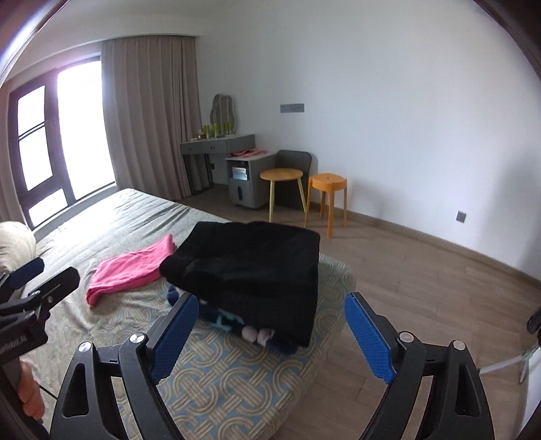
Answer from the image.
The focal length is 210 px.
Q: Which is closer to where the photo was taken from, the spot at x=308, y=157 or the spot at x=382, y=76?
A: The spot at x=382, y=76.
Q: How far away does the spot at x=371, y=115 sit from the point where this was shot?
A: Approximately 132.8 cm.
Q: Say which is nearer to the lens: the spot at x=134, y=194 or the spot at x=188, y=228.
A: The spot at x=188, y=228.
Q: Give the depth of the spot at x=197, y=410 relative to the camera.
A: Approximately 23.6 cm.
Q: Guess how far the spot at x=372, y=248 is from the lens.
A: Approximately 148.0 cm.
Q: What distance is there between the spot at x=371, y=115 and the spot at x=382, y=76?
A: Approximately 36.9 cm.
